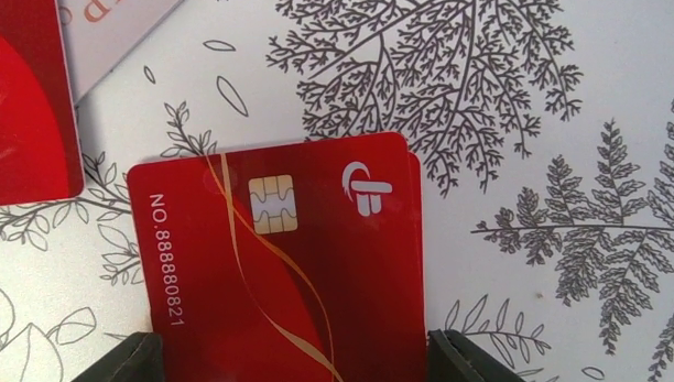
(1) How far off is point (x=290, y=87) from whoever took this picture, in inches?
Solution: 3.5
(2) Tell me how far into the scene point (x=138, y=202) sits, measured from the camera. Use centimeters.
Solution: 8.9
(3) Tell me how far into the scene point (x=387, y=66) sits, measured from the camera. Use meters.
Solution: 0.092
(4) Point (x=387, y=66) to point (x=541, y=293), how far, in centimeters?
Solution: 5.6
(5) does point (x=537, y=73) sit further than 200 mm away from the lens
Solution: Nope
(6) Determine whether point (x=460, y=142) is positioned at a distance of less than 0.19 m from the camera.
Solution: Yep
